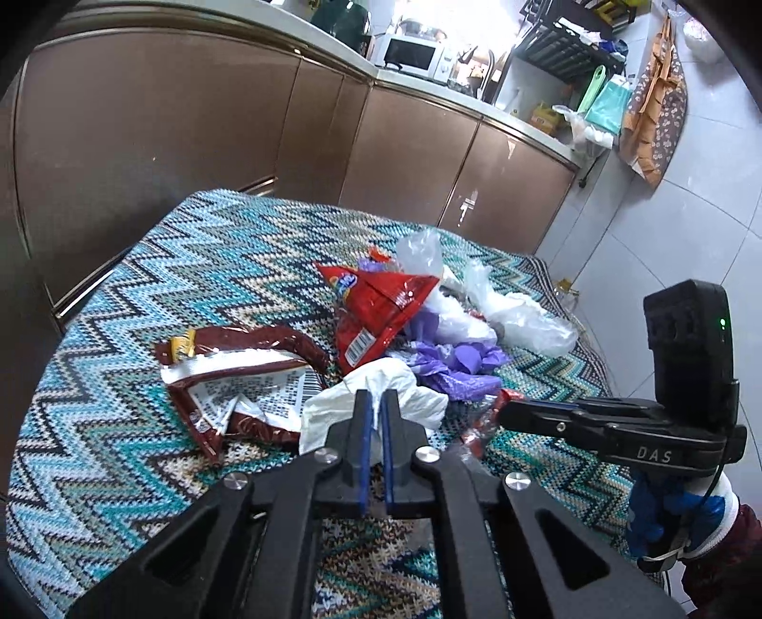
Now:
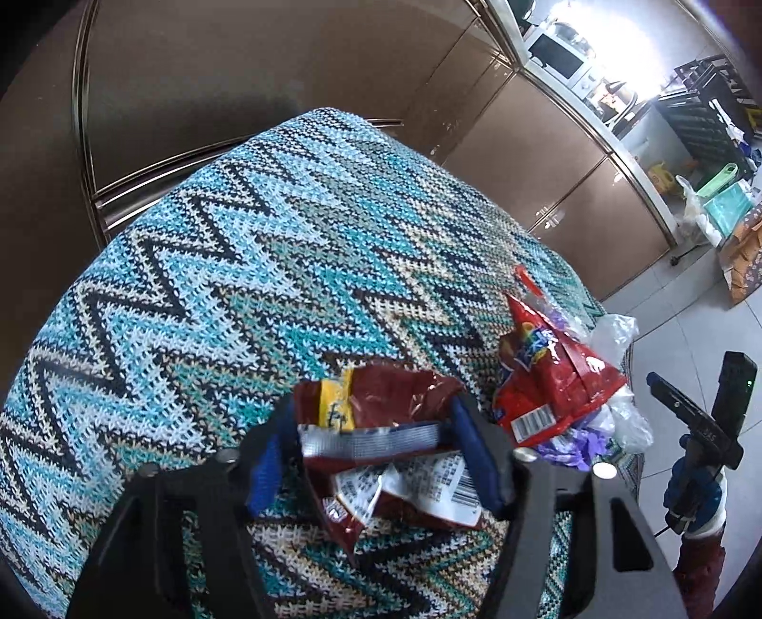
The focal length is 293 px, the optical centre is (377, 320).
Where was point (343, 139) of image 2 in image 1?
[208, 213]
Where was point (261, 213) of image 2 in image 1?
[154, 283]
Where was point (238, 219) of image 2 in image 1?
[141, 291]
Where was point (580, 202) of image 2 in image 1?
[475, 175]
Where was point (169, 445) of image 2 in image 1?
[114, 421]
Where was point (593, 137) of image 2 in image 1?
[461, 112]
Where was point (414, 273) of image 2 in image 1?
[263, 284]
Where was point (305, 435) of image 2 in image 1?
[165, 375]
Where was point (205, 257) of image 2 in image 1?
[125, 318]
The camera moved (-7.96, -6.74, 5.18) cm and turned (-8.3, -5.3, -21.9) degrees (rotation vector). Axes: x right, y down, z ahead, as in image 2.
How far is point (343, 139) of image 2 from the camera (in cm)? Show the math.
In image 1: (208, 213)
Lens distortion: too large to triangulate
Depth ≈ 24.7 cm
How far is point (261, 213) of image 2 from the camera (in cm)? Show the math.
In image 1: (154, 283)
Lens distortion: too large to triangulate
Depth ≈ 15.9 cm
